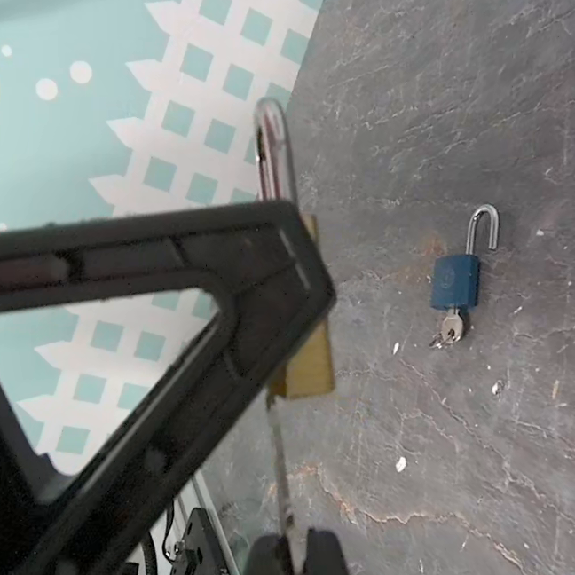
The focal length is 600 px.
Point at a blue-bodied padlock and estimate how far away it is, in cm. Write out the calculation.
Location: (458, 269)
Opposite edges: (433, 346), (484, 205)
Apparent span = sqrt((484 - 433)^2 + (346 - 205)^2) = 150 px
True span ≈ 7.4 cm
Distance = focal length * true span / apparent span = 600 * 7.4 / 150 = 29.6 cm
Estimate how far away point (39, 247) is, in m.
0.074
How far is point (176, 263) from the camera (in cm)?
7.8
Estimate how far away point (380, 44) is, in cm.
46.2
